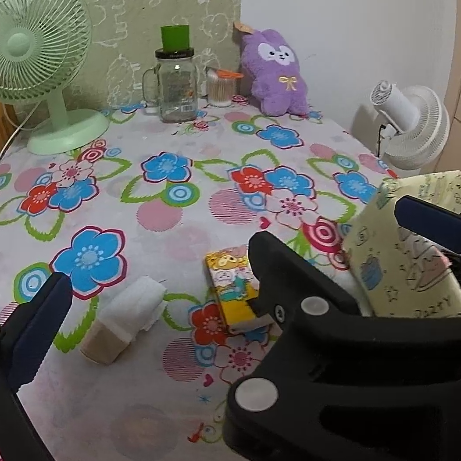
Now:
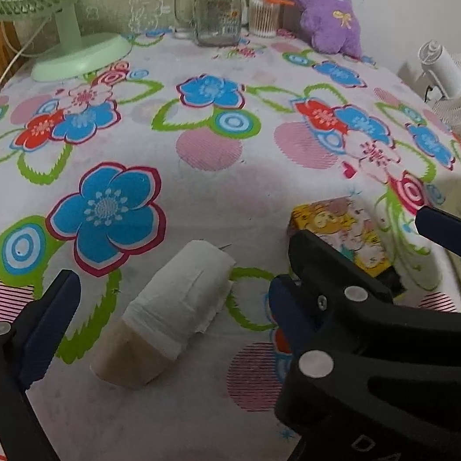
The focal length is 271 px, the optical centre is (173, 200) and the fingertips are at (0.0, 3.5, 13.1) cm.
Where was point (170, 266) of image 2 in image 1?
[126, 291]
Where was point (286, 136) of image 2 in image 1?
[218, 201]
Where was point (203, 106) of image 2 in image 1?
[159, 181]
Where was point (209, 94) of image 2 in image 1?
[164, 170]
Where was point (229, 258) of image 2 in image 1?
[162, 287]
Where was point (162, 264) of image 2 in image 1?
[122, 291]
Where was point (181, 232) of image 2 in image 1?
[136, 272]
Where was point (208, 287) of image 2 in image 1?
[148, 303]
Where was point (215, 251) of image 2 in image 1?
[154, 283]
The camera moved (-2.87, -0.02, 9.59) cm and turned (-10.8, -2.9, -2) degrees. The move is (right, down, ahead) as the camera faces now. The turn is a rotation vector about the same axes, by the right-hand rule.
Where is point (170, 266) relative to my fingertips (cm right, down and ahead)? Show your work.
In image 1: (126, 291)
Lens distortion: too large to triangulate
Depth ≈ 13.1 cm
Right of the camera = (x - centre x) · depth / focal length = (170 - 173) · 13.1 / 271 = -0.1 cm
Down from the camera = (y - centre y) · depth / focal length = (266 - 200) · 13.1 / 271 = 3.2 cm
Offset = (right, down, depth) - fingertips = (-0.1, 3.2, 13.1) - (0.0, 3.5, 13.1) = (-0.1, -0.3, 0.0) cm
Between the fingers? yes
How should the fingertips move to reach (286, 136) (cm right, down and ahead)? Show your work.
In image 1: (218, 201)
Lens distortion: too large to triangulate
Depth ≈ 22.0 cm
Right of the camera ≈ 10.0 cm
Down from the camera ≈ -5.7 cm
Offset = (right, down, depth) - fingertips = (10.0, -5.7, 22.0) - (0.0, 3.5, 13.1) = (10.0, -9.2, 8.9) cm
Between the fingers? no
